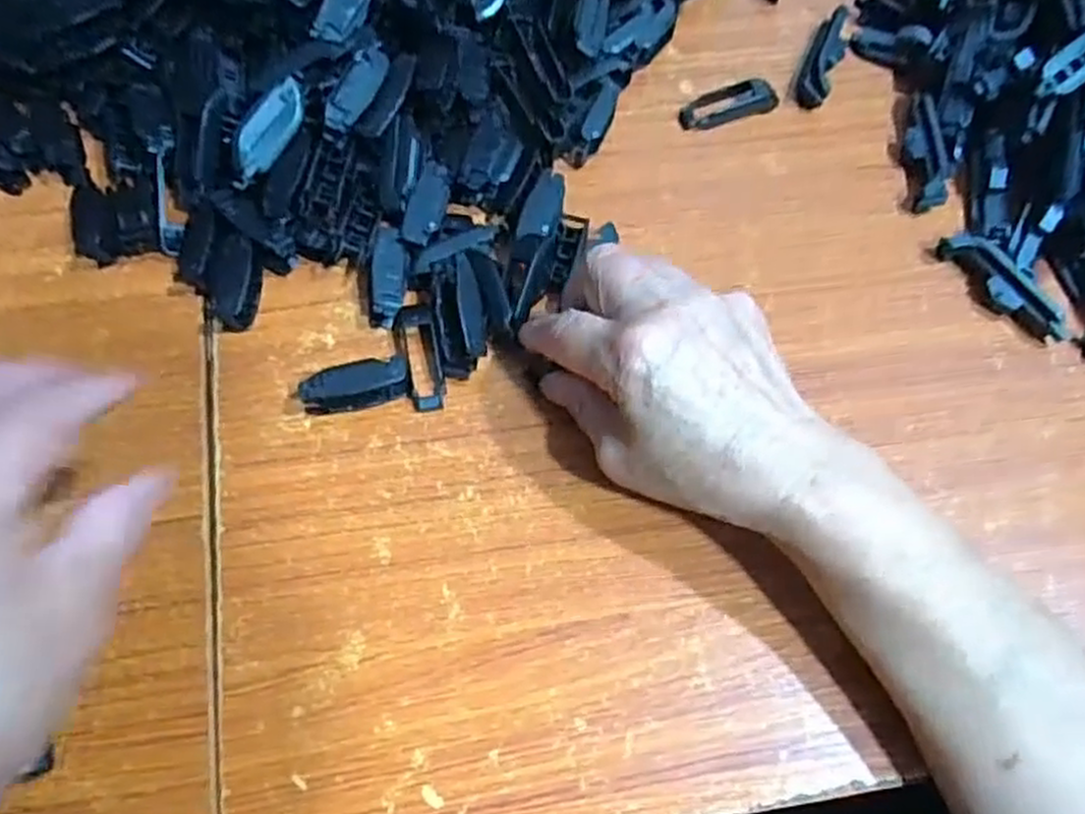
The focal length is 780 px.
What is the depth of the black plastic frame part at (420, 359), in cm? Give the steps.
Edge pixels: (408, 305), (431, 412)
Real size ≈ 5.2 cm
Apparent size = √((431 - 408)² + (412 - 305)²) = 109 px
Distance = focal length · real size / apparent size = 780 · 5.2 / 109 = 37.2 cm
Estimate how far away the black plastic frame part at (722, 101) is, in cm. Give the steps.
Edge pixels: (677, 119), (776, 91)
Real size ≈ 5.7 cm
Apparent size = √((776 - 677)² + (119 - 91)²) = 103 px
Distance = focal length · real size / apparent size = 780 · 5.7 / 103 = 43.2 cm
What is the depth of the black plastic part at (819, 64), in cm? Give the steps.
Edge pixels: (845, 5), (801, 108)
Real size ≈ 6.4 cm
Apparent size = √((845 - 801)² + (108 - 5)²) = 112 px
Distance = focal length · real size / apparent size = 780 · 6.4 / 112 = 44.6 cm
